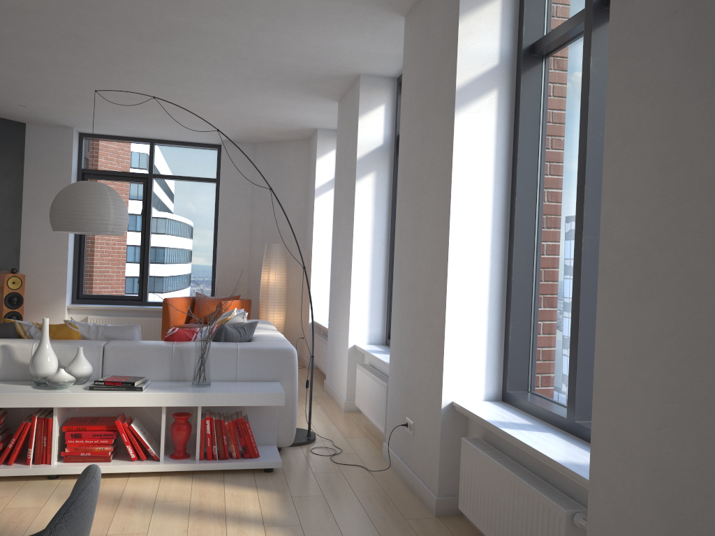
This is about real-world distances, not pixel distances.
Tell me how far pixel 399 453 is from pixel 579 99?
2.33 metres

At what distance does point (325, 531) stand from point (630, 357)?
1.82 m

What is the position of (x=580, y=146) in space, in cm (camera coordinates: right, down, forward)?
(97, -53, 270)

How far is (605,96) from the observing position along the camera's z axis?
2.68 m

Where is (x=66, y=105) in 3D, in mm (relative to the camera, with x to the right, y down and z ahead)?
(-3351, -1871, 7135)

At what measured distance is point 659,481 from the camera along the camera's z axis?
1671 millimetres

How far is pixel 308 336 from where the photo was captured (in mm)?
7738

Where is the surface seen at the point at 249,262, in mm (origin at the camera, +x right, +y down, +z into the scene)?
(-1545, -75, 8866)

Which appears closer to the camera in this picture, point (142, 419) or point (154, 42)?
point (142, 419)

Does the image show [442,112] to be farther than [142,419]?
No

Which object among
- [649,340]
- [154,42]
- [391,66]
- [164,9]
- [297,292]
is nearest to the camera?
[649,340]

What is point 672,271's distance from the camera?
5.44 ft

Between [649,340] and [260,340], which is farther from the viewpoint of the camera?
[260,340]

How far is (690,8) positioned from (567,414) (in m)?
1.71

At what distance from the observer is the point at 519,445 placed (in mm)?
2569

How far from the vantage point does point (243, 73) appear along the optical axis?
563 cm

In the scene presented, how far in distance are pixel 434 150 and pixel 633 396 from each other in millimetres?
2053

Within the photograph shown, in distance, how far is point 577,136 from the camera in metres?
2.96

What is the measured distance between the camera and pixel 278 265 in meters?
8.03

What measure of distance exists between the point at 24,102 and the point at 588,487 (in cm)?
728

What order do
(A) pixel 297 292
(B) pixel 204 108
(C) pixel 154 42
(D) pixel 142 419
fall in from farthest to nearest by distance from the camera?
(A) pixel 297 292
(B) pixel 204 108
(C) pixel 154 42
(D) pixel 142 419

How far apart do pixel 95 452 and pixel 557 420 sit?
259 cm

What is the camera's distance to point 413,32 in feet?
13.2
